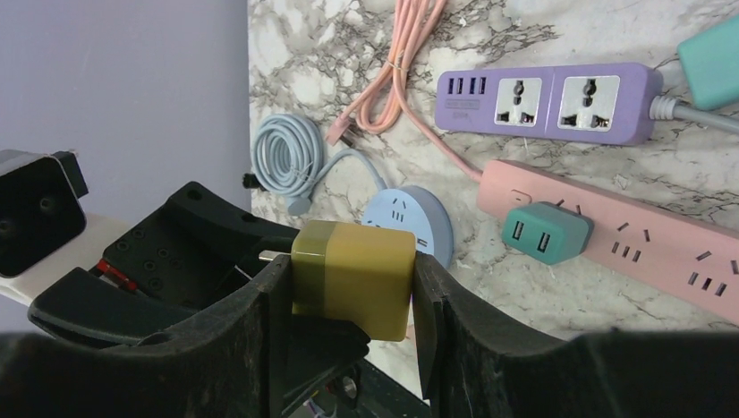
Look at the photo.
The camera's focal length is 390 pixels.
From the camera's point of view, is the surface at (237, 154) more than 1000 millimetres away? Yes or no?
No

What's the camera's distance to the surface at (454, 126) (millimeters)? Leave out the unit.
328

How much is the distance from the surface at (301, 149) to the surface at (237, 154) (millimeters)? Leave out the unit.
281

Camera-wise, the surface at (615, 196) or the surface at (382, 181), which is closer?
surface at (615, 196)

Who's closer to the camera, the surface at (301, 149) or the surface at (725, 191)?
surface at (725, 191)

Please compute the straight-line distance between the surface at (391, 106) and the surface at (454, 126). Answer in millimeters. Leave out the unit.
109

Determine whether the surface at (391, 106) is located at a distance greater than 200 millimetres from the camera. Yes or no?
Yes

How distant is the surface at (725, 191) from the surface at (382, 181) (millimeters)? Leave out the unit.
286

